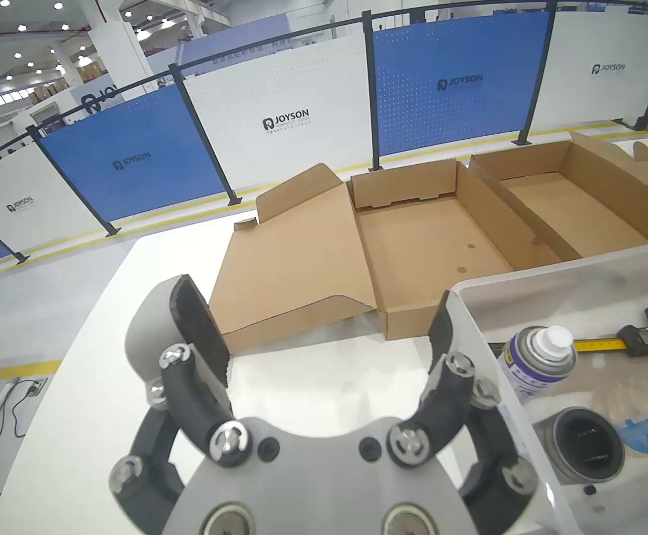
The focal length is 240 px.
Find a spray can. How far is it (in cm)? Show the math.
Position in the image: (535, 362)
Endpoints: (525, 328), (553, 383)
Span in the image = sqrt((553 - 525)^2 + (383 - 328)^2) = 62 px
Actual span ≈ 4.4 cm
Distance from the camera = focal length * actual span / span in the image = 240 * 4.4 / 62 = 17.0 cm
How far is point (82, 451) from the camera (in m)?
0.28
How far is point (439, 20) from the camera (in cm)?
174.3
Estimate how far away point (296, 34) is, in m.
1.77
